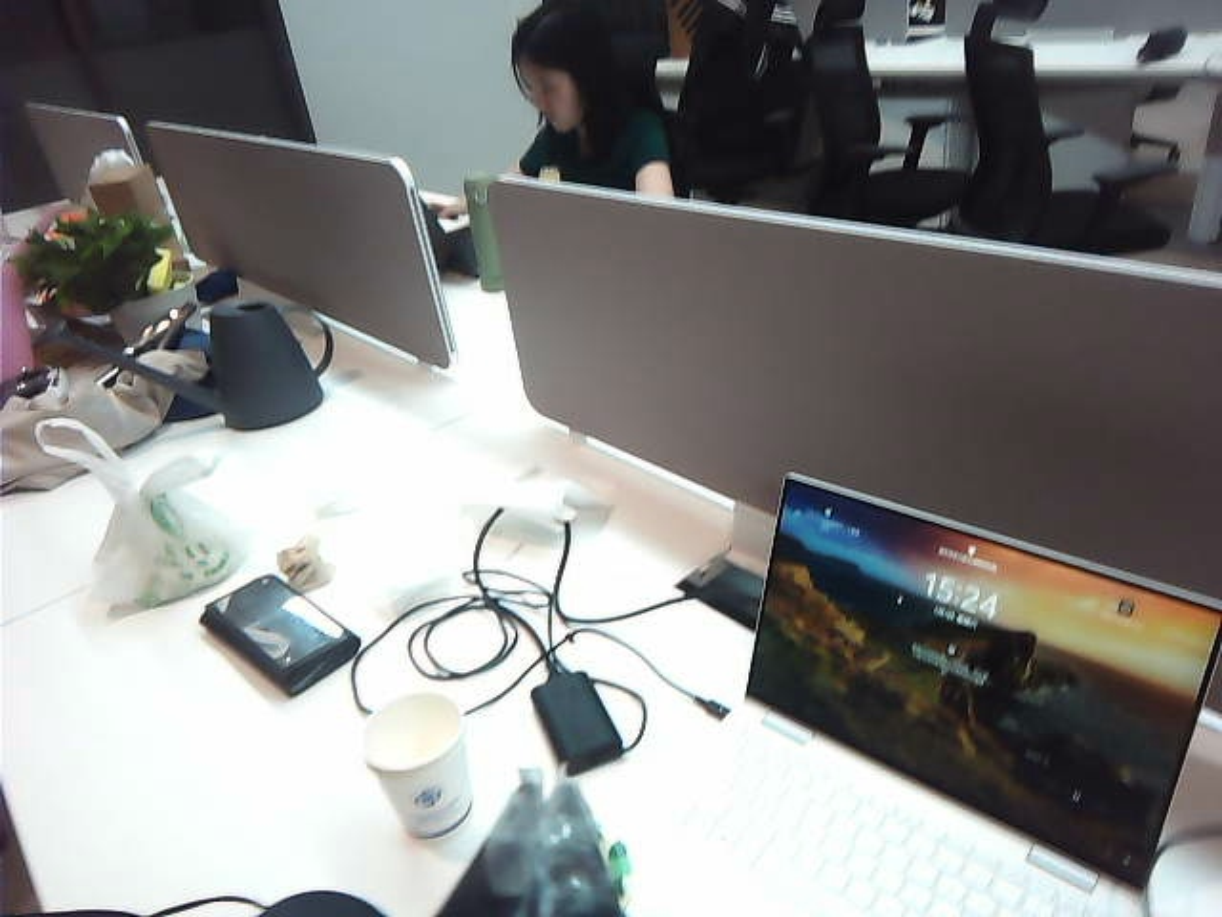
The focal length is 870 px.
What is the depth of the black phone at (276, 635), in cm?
87.0
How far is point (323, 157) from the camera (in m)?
1.383
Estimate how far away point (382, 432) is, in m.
1.276
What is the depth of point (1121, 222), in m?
2.617
